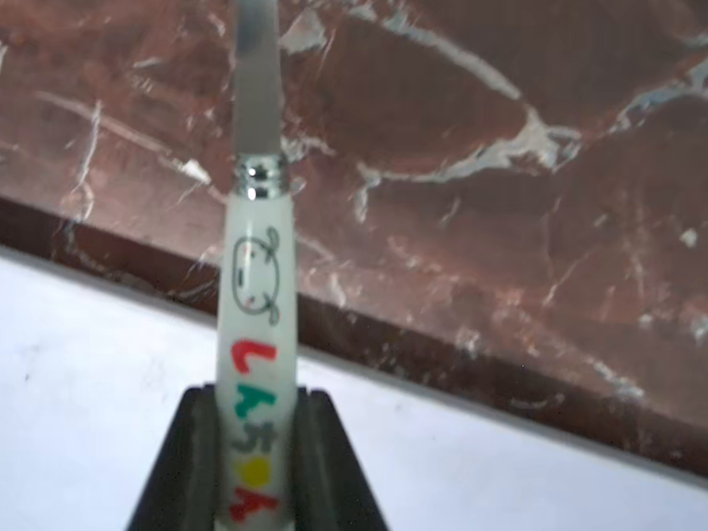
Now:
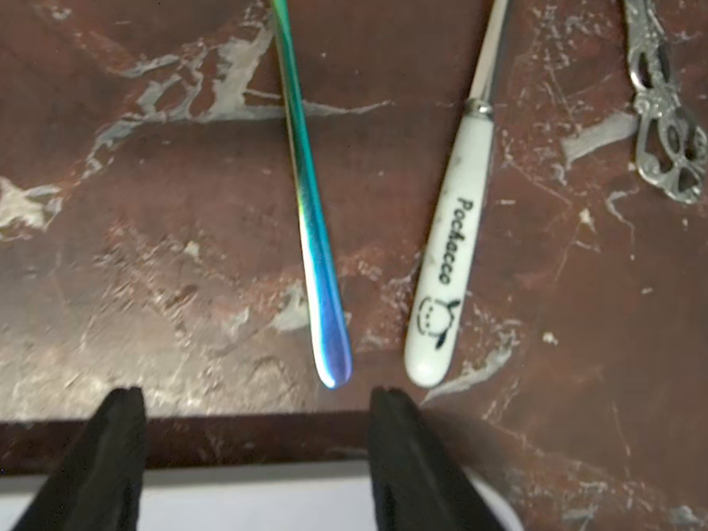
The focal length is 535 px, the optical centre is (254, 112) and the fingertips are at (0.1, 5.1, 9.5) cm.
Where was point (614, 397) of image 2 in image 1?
out of view
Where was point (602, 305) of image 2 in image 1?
out of view
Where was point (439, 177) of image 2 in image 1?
out of view
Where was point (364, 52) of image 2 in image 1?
out of view
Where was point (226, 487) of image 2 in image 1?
[639, 469]
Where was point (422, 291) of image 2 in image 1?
out of view
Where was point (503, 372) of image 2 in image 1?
out of view
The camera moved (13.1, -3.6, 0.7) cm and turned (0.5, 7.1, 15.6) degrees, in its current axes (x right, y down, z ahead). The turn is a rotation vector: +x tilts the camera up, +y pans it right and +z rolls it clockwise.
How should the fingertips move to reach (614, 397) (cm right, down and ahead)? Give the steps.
Match in image 1: out of view, so can't triangulate
Estimated depth ~ 18.6 cm
Right of the camera ~ 12.6 cm
Down from the camera ~ 9.3 cm
From the fingertips = (right, down, depth) - fingertips = (12.6, 9.3, 18.6) - (0.1, 5.1, 9.5) = (12.5, 4.2, 9.1) cm
If I closed now, would that point be between the fingertips? no
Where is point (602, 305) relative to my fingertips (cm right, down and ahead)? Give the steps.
Match in image 1: out of view, so can't triangulate
Estimated depth ~ 18.2 cm
Right of the camera ~ 11.9 cm
Down from the camera ~ 6.1 cm
From the fingertips = (right, down, depth) - fingertips = (11.9, 6.1, 18.2) - (0.1, 5.1, 9.5) = (11.8, 1.0, 8.7) cm
If I closed now, would that point be between the fingertips? no
